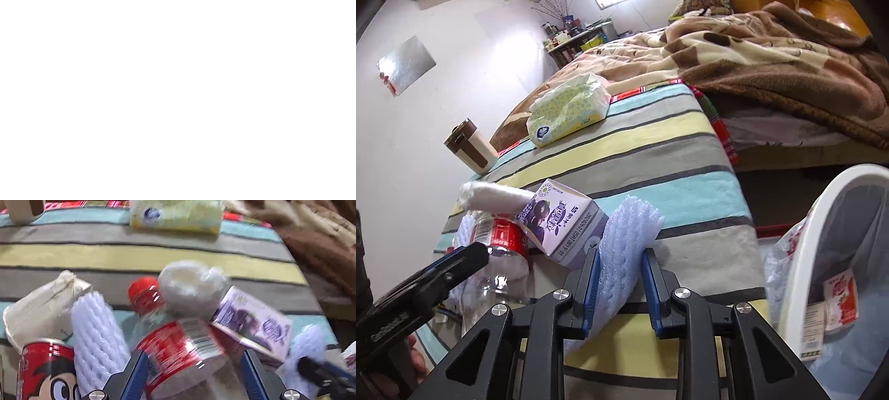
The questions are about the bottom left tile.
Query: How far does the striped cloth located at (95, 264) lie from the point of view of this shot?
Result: about 22.7 cm
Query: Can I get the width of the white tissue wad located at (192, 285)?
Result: about 4.0 cm
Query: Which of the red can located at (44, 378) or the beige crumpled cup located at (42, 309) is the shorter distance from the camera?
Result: the red can
